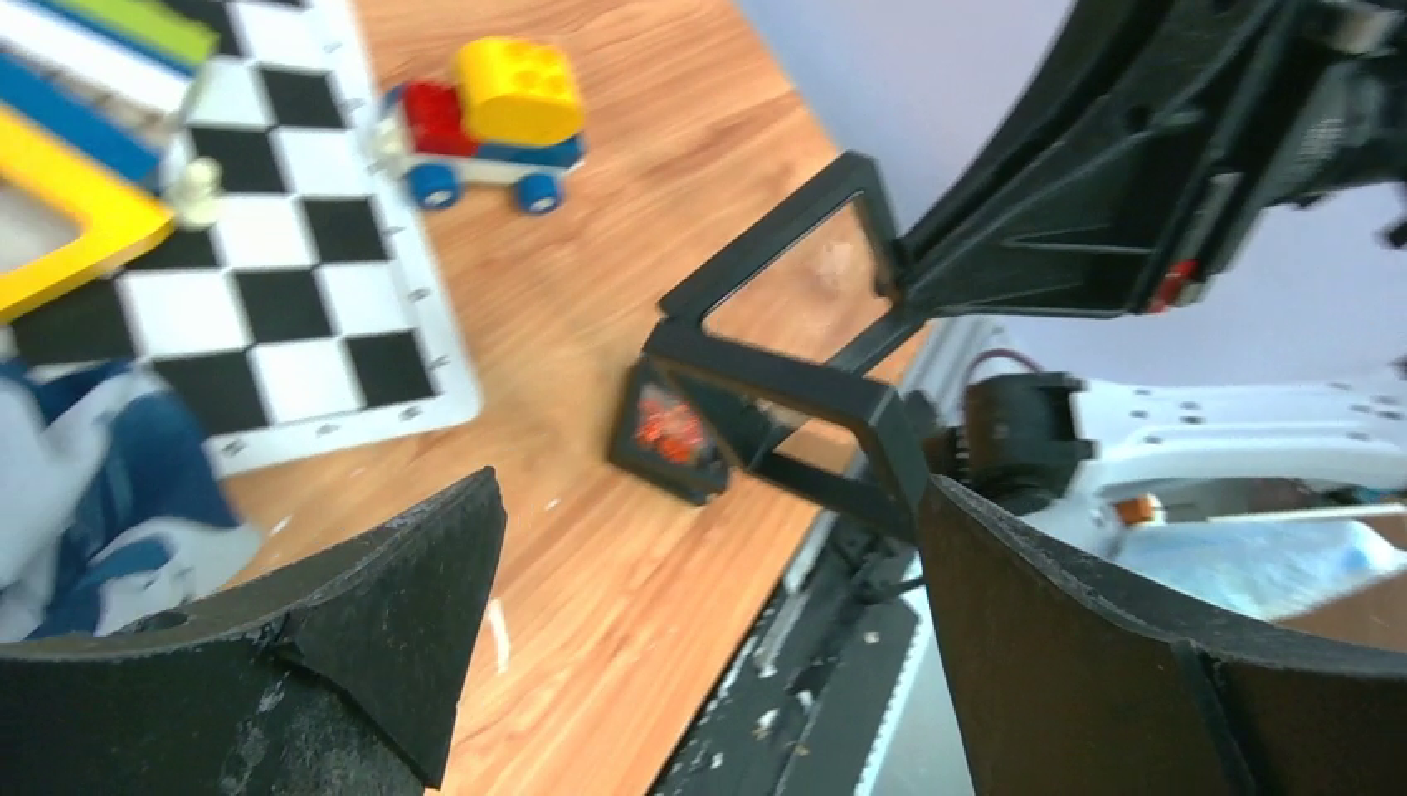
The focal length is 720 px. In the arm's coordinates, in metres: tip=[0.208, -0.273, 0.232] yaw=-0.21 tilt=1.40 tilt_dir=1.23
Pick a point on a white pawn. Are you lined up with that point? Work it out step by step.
White pawn: pixel (193, 191)
Spot straight below the gripper: (403, 629)
Offset right in the picture ≈ -0.124 m
Offset up in the picture ≈ 0.162 m
Picture right, in the arm's axes = (cos(yaw), sin(yaw)) = (cos(-0.21), sin(-0.21)) = (0.978, -0.208)
Picture up, in the arm's axes = (-sin(yaw), cos(yaw)) = (0.208, 0.978)
Move = offset right × picture right + offset up × picture up = -0.124 × (0.978, -0.208) + 0.162 × (0.208, 0.978) = (-0.088, 0.184) m
New position = tip + move = (0.208, -0.273) + (-0.088, 0.184) = (0.120, -0.089) m
Length of the move = √((-0.088)² + 0.184²) = 0.204 m
Lined up (within 0.02 m)? 0.204 ≥ 0.02, so no
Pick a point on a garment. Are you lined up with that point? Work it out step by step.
Garment: pixel (125, 538)
Spot straight below the gripper: (403, 629)
Offset right in the picture ≈ -0.101 m
Offset up in the picture ≈ 0.009 m
Picture right, in the arm's axes = (cos(yaw), sin(yaw)) = (cos(-0.21), sin(-0.21)) = (0.978, -0.208)
Picture up, in the arm's axes = (-sin(yaw), cos(yaw)) = (0.208, 0.978)
Move = offset right × picture right + offset up × picture up = -0.101 × (0.978, -0.208) + 0.009 × (0.208, 0.978) = (-0.097, 0.030) m
New position = tip + move = (0.208, -0.273) + (-0.097, 0.030) = (0.111, -0.243) m
Length of the move = √((-0.097)² + 0.030²) = 0.102 m
Lined up (within 0.02 m)? 0.102 ≥ 0.02, so no
